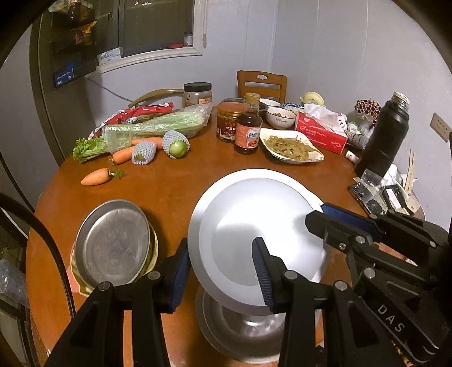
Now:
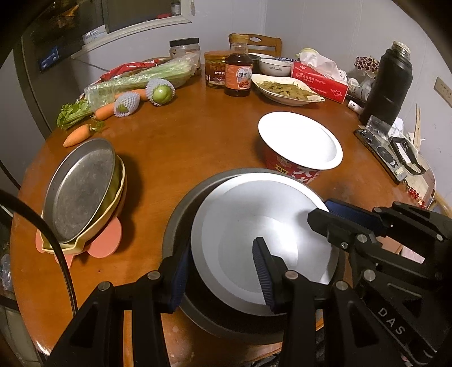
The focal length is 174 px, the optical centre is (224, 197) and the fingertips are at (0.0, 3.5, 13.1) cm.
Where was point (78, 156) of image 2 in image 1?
[105, 210]
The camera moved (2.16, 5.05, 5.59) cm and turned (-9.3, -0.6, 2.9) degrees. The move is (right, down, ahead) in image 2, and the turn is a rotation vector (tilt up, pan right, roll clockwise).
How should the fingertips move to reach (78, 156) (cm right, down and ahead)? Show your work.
Match in image 1: (105, 210)
Lens distortion: too large to triangulate
Depth by eye ≈ 17.6 cm
Right of the camera ≈ -20.6 cm
Down from the camera ≈ -5.8 cm
Offset = (right, down, depth) - fingertips = (-20.6, -5.8, 17.6) - (0.0, 3.5, 13.1) = (-20.6, -9.3, 4.5) cm
Between the fingers? no
